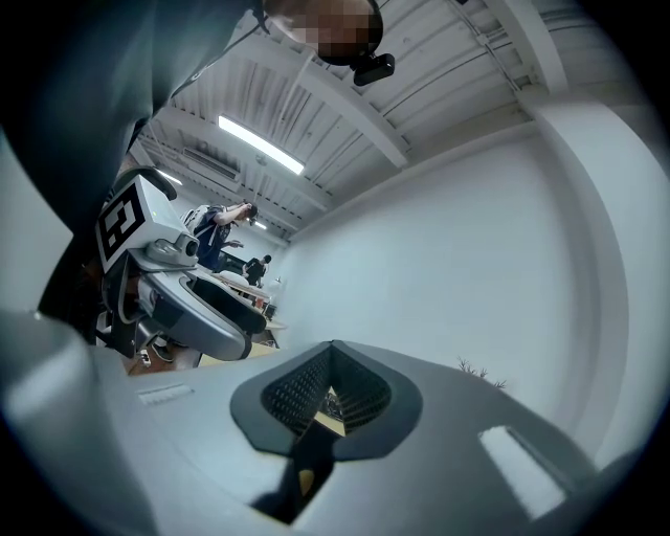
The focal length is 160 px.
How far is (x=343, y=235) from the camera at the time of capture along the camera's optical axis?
206.6 cm

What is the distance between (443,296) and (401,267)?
15.92 inches

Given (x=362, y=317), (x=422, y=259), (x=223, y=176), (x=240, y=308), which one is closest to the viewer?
(x=240, y=308)

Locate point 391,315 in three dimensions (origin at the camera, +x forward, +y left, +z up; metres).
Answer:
(1.086, -0.409, -0.362)

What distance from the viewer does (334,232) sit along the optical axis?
7.547ft

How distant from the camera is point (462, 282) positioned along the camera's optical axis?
76.3cm

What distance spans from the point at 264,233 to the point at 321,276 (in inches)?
102.06

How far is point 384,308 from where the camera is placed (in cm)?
115.8

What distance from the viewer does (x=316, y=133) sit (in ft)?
5.75

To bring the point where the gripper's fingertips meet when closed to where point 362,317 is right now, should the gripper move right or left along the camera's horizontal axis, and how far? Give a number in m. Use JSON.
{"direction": "right", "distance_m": 0.245}

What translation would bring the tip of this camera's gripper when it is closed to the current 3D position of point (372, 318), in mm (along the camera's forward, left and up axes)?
(1111, -307, -373)

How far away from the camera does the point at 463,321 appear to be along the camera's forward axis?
684 millimetres

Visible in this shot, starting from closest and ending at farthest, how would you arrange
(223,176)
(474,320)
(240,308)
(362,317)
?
(240,308) → (474,320) → (362,317) → (223,176)

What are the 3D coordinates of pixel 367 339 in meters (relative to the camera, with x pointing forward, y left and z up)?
(1.164, -0.261, -0.581)

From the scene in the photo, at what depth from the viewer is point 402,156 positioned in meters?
1.34

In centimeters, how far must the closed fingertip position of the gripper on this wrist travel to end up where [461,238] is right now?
112.2

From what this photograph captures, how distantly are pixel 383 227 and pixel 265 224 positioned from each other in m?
3.41

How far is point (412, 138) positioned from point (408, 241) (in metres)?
1.22

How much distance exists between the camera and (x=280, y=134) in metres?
1.79

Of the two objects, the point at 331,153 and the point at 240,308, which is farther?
the point at 331,153

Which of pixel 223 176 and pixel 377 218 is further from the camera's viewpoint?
pixel 223 176

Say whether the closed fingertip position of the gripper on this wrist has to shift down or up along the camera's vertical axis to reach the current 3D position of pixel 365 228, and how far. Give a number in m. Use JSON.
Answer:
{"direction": "up", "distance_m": 0.469}

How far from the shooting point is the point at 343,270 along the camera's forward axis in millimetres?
1779

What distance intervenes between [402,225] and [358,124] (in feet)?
3.45

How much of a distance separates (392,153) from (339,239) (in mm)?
1204

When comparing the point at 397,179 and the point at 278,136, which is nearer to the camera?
the point at 397,179

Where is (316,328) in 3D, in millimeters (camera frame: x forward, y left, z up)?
(1795, 215, -740)
